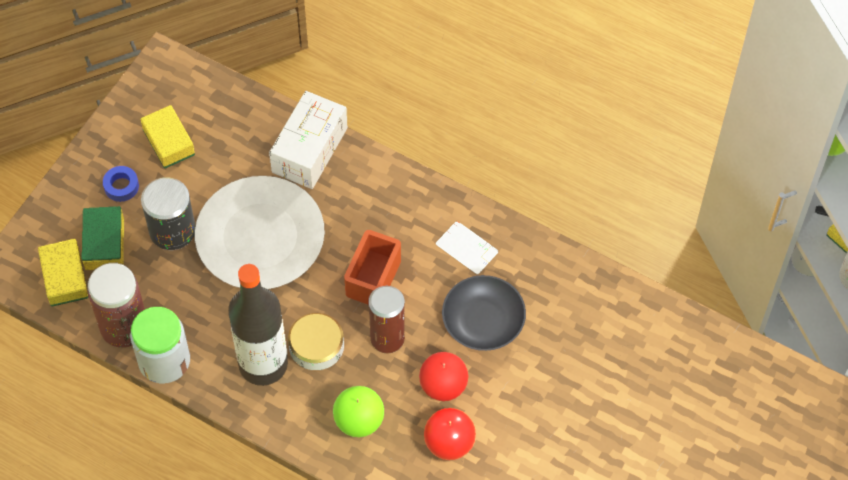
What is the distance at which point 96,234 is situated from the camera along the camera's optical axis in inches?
121.18

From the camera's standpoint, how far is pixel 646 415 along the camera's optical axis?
2.977 metres

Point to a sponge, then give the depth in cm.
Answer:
[63,272], 305.0 cm

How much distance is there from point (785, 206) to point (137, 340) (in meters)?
1.322

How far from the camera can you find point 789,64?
337.7 cm

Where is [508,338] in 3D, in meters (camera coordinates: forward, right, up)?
(3.019, 0.130, -0.151)

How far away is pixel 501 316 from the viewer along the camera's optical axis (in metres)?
3.050

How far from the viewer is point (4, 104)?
13.322ft

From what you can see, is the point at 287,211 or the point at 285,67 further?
the point at 285,67

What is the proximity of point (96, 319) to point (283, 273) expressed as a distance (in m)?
0.301

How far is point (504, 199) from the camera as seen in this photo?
164.56 inches

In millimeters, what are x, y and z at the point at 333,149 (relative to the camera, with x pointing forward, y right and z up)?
(3186, -147, 147)

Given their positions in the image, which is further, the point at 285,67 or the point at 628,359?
the point at 285,67

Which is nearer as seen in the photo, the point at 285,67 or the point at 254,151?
the point at 254,151

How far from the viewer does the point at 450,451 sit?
2892 millimetres

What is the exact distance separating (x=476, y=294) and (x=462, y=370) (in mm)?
163

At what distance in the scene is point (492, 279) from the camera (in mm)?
3058

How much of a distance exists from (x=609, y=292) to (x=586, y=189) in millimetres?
1134
